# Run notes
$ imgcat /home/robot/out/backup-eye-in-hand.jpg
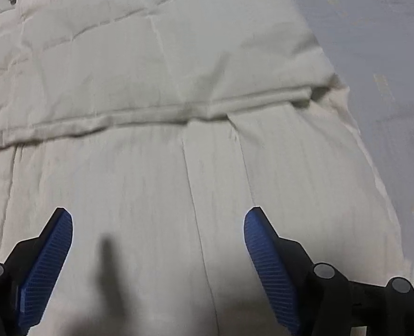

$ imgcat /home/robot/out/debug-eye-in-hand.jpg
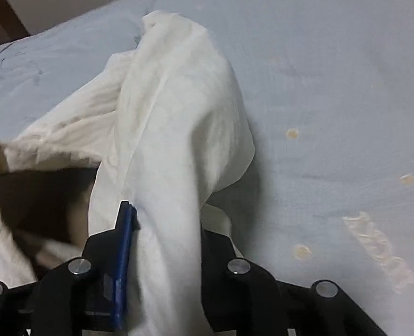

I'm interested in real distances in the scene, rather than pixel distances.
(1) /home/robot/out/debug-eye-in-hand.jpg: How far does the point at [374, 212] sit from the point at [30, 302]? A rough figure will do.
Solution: 0.22 metres
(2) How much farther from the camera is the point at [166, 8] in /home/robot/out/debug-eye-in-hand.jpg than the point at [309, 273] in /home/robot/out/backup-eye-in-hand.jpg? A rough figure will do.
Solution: 0.40 metres
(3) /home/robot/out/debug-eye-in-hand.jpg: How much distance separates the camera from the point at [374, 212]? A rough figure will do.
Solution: 0.20 metres
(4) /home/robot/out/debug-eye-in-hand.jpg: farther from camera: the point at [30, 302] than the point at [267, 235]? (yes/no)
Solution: No
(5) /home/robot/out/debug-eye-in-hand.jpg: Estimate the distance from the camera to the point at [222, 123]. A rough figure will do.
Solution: 0.13 metres
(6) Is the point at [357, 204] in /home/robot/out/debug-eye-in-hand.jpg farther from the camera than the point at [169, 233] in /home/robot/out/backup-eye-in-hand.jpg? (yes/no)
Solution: Yes
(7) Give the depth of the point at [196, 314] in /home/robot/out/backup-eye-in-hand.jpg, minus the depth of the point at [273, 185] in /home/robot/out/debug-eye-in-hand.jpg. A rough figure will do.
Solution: -0.11 metres
